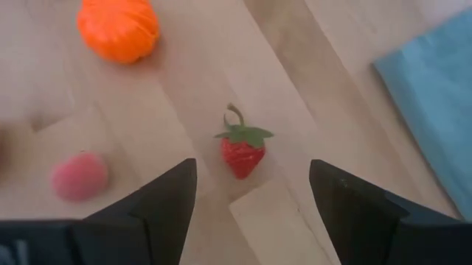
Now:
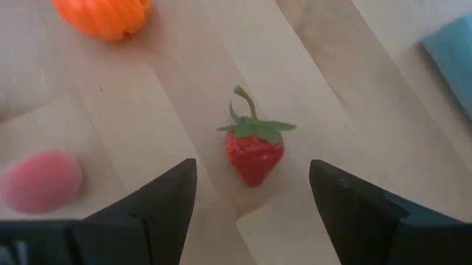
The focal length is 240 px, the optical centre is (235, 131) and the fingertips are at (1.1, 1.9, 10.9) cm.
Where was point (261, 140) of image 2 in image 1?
[249, 145]
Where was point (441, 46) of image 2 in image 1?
[386, 68]
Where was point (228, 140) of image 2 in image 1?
[223, 144]
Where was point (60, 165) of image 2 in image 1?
[92, 165]
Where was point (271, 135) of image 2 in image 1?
[256, 142]
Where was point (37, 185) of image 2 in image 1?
[77, 181]
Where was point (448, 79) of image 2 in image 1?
[391, 94]
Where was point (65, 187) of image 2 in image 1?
[96, 182]
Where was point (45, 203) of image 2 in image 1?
[82, 195]
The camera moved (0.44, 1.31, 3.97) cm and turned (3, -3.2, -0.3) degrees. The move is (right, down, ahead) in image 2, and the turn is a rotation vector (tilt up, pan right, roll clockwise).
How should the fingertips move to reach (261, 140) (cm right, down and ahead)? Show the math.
In image 1: (249, 145)
Lens distortion: small
With the camera's turn undone = (249, 145) rotated by (-3, 3.2, 0.3) degrees = (262, 158)
Disparity in y = 158 - 140 = 18 px
Pixels from centre = 158 - 131 = 27 px
Depth = (focal length * move down - pixels from centre * move ahead) / disparity = (240 * 1.31 - 27 * 3.97) / 18 = (314.4 - 107.19) / 18 = 207.21 / 18 = 11.5 cm
Right of the camera = (x - centre x) * depth / focal length = (261 - 235) * 11.5 / 240 = 1.2 cm
Down from the camera = (y - centre y) * depth / focal length = (140 - 131) * 11.5 / 240 = 0.4 cm
Offset = (right, down, depth) - fingertips = (1.2, 0.4, 11.5) - (1.1, 1.9, 10.9) = (0.1, -1.5, 0.6) cm
Would closing now pinch that exact spot? maybe
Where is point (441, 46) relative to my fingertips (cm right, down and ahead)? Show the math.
In image 1: (386, 68)
Lens distortion: small
With the camera's turn undone = (386, 68) rotated by (-3, 3.2, 0.3) degrees = (404, 80)
Disparity in x = 404 - 441 = -37 px
Pixels from centre = 404 - 235 = 169 px
Depth = (focal length * move right - pixels from centre * move ahead) / disparity = (240 * 0.44 - 169 * 3.97) / (-37) = (105.6 - 670.93) / (-37) = -565.33 / (-37) = 15.3 cm
Right of the camera ≈ 13.3 cm
Down from the camera ≈ -5.5 cm
Offset = (right, down, depth) - fingertips = (13.3, -5.5, 15.3) - (1.1, 1.9, 10.9) = (12.2, -7.4, 4.4) cm
Would closing now pinch that exact spot? no
